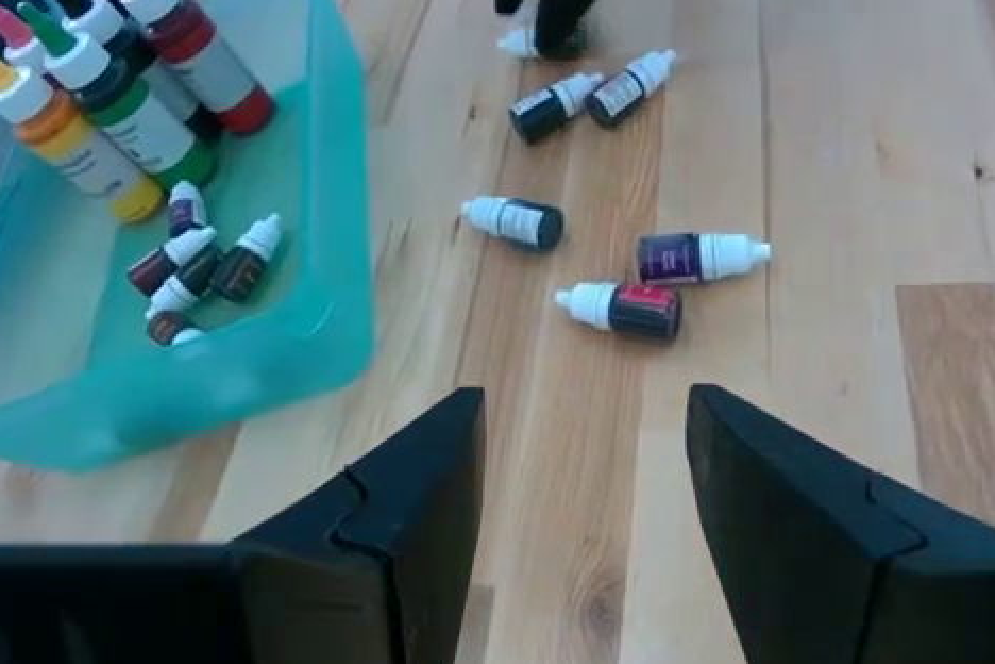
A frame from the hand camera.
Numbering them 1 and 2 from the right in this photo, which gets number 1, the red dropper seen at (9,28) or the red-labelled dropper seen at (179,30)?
the red-labelled dropper
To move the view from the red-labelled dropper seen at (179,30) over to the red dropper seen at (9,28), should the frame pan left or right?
left
